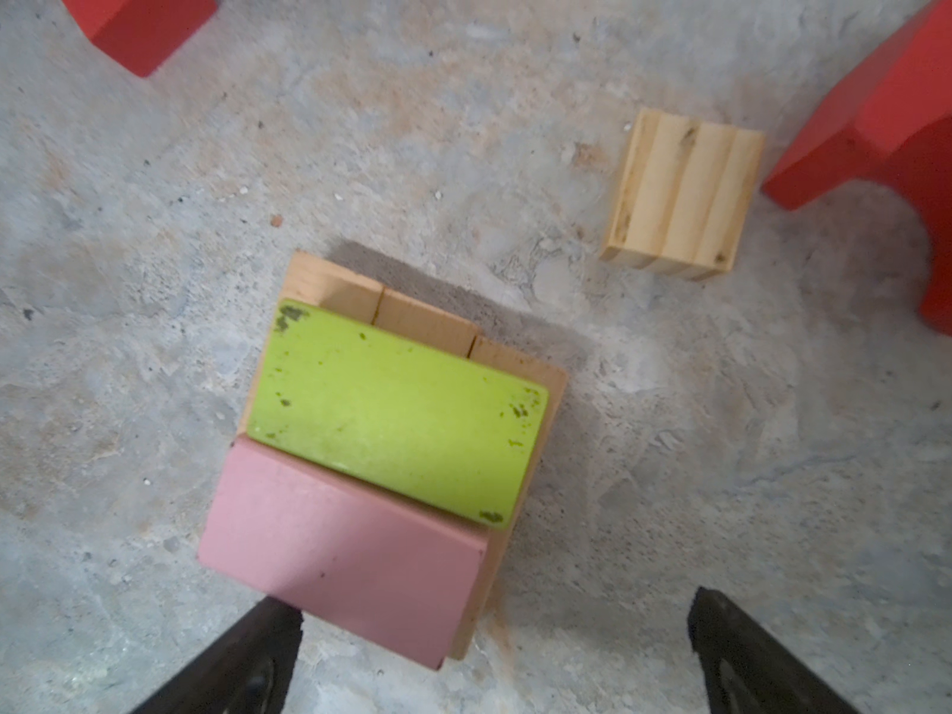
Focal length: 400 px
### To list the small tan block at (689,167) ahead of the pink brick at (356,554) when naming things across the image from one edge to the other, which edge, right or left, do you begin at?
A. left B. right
B.

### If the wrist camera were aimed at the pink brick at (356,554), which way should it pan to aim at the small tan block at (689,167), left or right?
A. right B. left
A.

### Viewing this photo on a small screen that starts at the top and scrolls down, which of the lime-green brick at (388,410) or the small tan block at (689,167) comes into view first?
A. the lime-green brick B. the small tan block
B.

